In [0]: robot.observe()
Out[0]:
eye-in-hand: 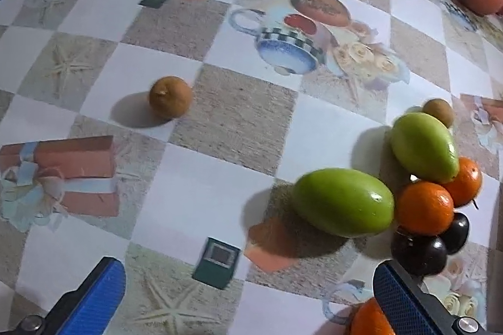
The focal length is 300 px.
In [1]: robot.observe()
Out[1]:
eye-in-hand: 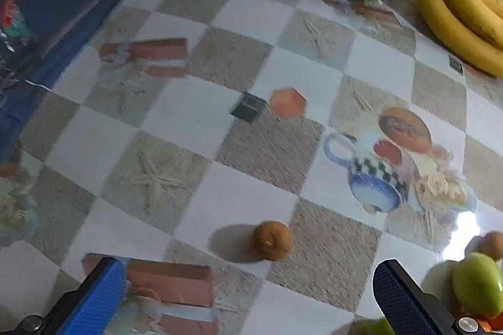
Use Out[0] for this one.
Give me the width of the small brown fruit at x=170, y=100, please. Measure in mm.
26 mm
